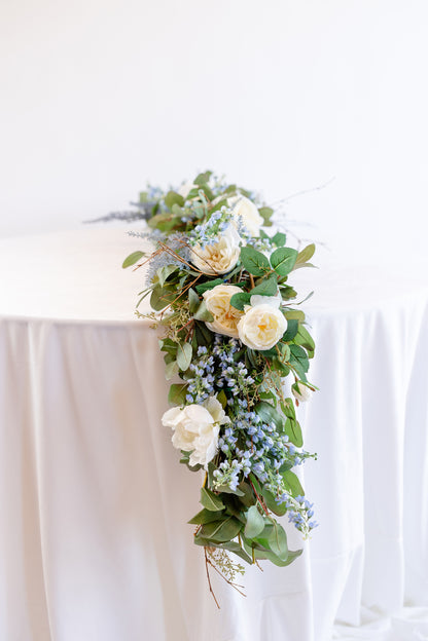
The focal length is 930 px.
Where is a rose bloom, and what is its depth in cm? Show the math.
Position in the image: (197, 428)
Edges: (194, 464), (198, 405)
Size in pixels = √((198 - 194)² + (464 - 405)²) = 59 px
Actual size ≈ 10.0 cm
Distance from the camera = focal length · actual size / size in pixels = 930 · 10.0 / 59 = 157.6 cm
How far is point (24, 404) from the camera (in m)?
1.801
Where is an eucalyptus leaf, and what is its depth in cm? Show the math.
Position in the image: (221, 530)
Edges: (201, 534), (241, 525)
Size in pixels = √((241 - 201)² + (534 - 525)²) = 41 px
Actual size ≈ 7.1 cm
Distance from the camera = focal length · actual size / size in pixels = 930 · 7.1 / 41 = 161.0 cm
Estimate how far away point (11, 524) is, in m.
1.847
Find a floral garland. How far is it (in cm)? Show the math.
Position in the image: (232, 363)
Edges: (204, 175), (256, 560)
Size in pixels = √((256 - 204)² + (560 - 175)²) = 388 px
Actual size ≈ 67.4 cm
Distance from the camera = focal length · actual size / size in pixels = 930 · 67.4 / 388 = 161.6 cm
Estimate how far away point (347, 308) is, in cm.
181.8
